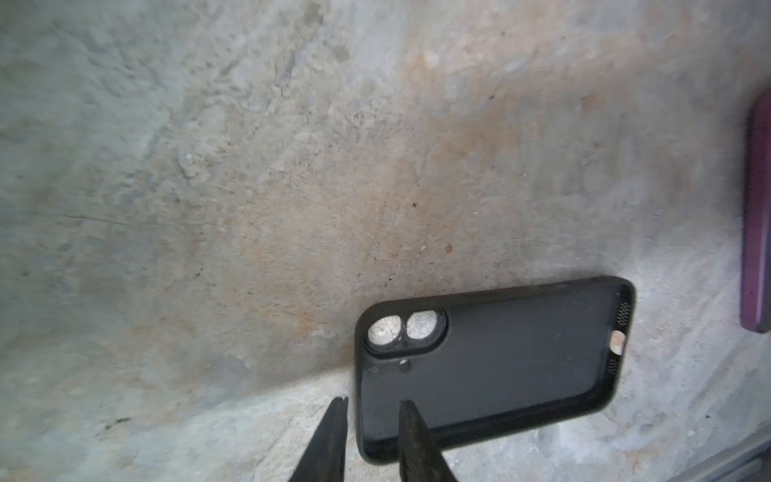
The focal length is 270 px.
the black phone case at pixel <488, 382> width estimate ... 3.0 inches.
